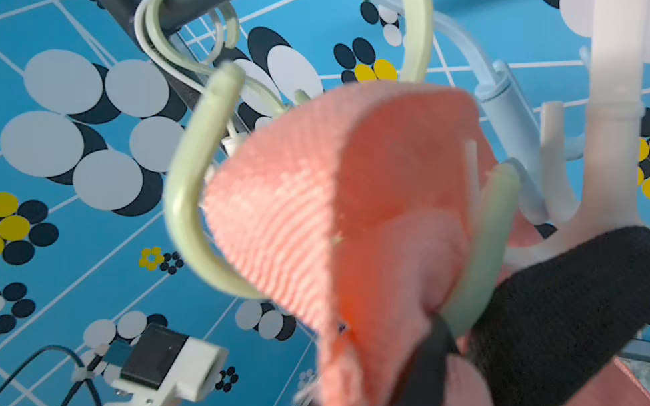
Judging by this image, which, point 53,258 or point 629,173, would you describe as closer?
point 629,173

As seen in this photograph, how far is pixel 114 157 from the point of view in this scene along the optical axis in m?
0.74

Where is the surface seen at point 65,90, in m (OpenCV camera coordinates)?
(-0.319, -0.141, 0.708)

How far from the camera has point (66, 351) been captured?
71.7 cm

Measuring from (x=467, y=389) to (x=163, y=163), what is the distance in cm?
75.9

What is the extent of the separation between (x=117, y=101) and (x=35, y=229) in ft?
0.60

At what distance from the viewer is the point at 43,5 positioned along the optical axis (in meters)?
0.69

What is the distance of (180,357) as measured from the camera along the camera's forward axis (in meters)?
0.31

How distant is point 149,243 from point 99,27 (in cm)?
28.9

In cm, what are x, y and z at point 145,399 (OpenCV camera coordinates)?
(-9.6, 10.5, 30.9)

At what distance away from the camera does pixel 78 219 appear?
28.35 inches

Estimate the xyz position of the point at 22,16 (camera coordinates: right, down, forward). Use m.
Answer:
(-0.352, -0.218, 0.679)

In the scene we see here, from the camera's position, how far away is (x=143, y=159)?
2.506ft

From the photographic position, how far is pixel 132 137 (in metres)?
0.75

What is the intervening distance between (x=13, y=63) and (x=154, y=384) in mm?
522

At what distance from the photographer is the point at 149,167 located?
2.521ft

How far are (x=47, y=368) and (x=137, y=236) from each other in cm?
17.5

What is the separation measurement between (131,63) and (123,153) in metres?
0.12

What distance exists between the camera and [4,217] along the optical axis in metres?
0.68
